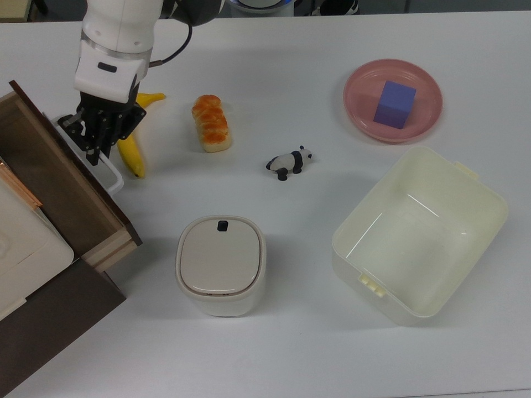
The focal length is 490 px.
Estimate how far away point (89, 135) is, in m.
0.738
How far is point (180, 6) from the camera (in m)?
0.658
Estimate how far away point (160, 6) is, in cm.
59.4
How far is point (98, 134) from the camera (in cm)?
71.2
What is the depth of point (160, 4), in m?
0.589
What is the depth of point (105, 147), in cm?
75.9
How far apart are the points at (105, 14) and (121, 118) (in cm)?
17.9
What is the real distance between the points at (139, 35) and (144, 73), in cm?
6.5
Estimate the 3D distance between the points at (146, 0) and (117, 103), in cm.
15.7
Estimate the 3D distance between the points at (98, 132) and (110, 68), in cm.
14.1
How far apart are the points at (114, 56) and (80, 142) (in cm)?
16.0
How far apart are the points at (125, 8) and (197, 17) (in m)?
0.129
